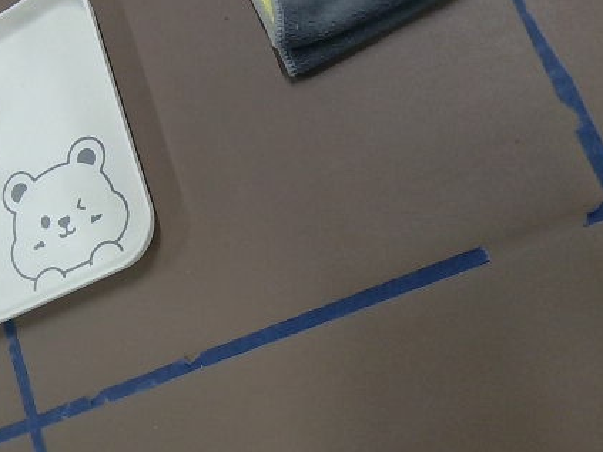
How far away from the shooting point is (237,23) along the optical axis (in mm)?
439

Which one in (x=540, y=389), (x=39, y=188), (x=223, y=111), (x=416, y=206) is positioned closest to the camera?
(x=540, y=389)

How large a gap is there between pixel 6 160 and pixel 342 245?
0.882 ft

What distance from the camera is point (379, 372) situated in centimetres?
38.2

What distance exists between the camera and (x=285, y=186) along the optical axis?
414mm

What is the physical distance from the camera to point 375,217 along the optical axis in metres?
0.394

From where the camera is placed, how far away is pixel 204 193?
431 mm

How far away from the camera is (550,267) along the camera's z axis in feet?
1.188

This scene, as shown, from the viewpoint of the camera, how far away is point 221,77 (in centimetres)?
43.7

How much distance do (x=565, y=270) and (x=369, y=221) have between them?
0.108 m

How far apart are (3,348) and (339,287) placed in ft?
0.836

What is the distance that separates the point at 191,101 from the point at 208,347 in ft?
0.538

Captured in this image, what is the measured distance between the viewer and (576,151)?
366 mm

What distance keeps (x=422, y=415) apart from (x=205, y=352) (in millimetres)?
138

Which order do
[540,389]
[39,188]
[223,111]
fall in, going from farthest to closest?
[39,188] → [223,111] → [540,389]

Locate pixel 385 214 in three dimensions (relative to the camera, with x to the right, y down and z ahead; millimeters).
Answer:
(49, -7, 392)

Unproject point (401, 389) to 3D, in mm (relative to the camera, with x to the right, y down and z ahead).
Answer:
(56, 93, 377)

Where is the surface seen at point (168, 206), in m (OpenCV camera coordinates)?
(-0.089, -0.013, 0.437)

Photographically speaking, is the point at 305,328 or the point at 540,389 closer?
the point at 540,389

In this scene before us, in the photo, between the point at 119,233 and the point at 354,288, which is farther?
the point at 119,233

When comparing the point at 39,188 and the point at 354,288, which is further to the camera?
the point at 39,188

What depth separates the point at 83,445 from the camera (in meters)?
0.435

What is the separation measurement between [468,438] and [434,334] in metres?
0.058
